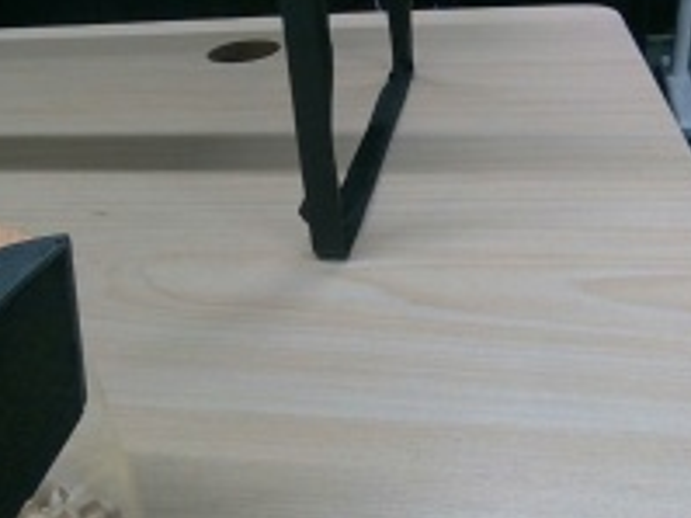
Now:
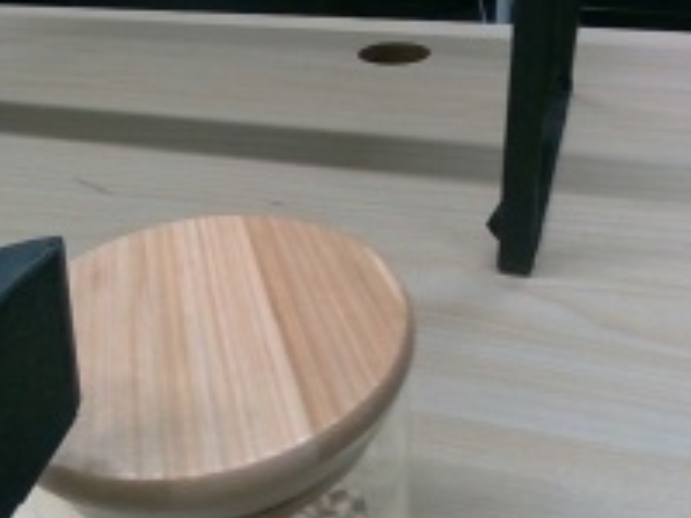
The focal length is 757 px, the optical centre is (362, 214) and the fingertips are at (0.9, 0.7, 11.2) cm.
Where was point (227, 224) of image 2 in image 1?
out of view
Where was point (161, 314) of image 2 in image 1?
out of view
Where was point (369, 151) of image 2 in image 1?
[203, 151]
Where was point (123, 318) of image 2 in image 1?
out of view
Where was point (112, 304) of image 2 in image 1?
out of view
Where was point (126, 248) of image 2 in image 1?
out of view
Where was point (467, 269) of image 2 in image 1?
[284, 259]
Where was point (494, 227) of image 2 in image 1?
[305, 214]
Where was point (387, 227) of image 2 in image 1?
[210, 226]
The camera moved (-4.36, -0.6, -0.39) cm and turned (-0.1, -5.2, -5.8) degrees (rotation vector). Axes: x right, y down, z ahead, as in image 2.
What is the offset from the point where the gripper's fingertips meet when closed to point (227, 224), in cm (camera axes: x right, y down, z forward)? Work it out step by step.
In image 1: out of view, so can't triangulate
Estimated depth: about 14.7 cm
Right of the camera = (x - centre x) * depth / focal length = (227 - 362) * 14.7 / 757 = -2.6 cm
Down from the camera = (y - centre y) * depth / focal length = (224 - 214) * 14.7 / 757 = 0.2 cm
From the fingertips = (right, down, depth) - fingertips = (-2.6, 0.2, 14.7) - (0.9, 0.7, 11.2) = (-3.5, -0.5, 3.5) cm
Would closing now pinch that exact spot? no
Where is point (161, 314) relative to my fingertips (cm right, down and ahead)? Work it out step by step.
In image 1: out of view, so can't triangulate
Estimated depth: about 12.2 cm
Right of the camera = (x - centre x) * depth / focal length = (161 - 362) * 12.2 / 757 = -3.2 cm
Down from the camera = (y - centre y) * depth / focal length = (314 - 214) * 12.2 / 757 = 1.6 cm
From the fingertips = (right, down, depth) - fingertips = (-3.2, 1.6, 12.2) - (0.9, 0.7, 11.2) = (-4.1, 0.9, 1.0) cm
Would closing now pinch that exact spot? maybe
